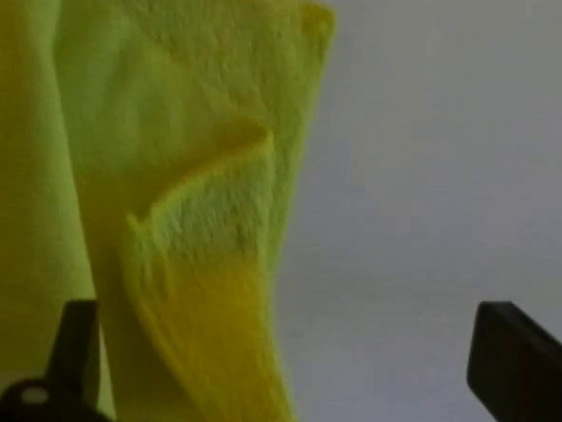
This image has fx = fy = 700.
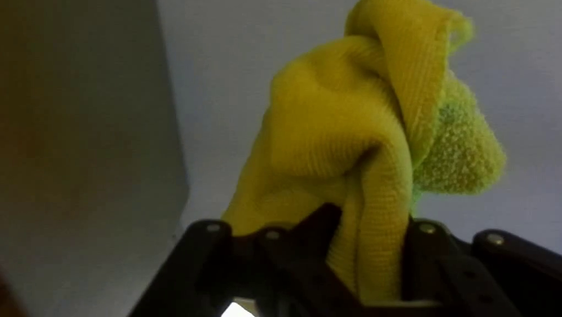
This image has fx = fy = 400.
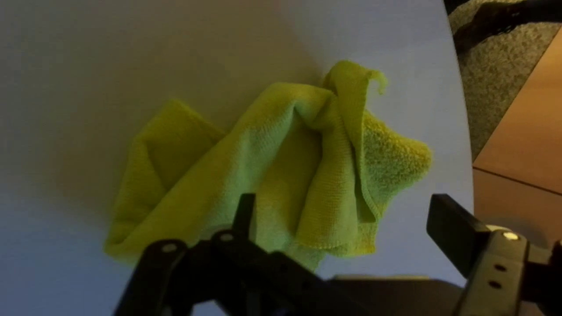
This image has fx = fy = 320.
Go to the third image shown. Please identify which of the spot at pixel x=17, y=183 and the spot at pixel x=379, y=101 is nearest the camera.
spot at pixel x=17, y=183
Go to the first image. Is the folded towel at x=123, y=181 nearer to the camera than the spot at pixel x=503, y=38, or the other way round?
folded towel at x=123, y=181
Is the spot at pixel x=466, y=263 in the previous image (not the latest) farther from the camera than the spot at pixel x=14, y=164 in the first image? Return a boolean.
false
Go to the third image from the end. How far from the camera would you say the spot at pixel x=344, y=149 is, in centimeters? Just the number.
26.2
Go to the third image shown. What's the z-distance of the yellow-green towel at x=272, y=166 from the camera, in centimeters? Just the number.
19.4
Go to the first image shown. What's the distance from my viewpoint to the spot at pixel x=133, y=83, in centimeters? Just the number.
21.2
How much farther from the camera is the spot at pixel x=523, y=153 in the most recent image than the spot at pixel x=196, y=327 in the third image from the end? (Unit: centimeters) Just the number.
122.2
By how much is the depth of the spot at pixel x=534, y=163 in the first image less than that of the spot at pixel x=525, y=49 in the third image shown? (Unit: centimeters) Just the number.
119.3
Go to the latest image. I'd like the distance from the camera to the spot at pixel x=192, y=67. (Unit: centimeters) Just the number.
18.6
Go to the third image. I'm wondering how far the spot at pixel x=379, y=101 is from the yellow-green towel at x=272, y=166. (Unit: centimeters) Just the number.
11.2
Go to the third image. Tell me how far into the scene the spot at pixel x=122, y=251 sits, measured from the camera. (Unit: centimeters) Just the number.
17.5
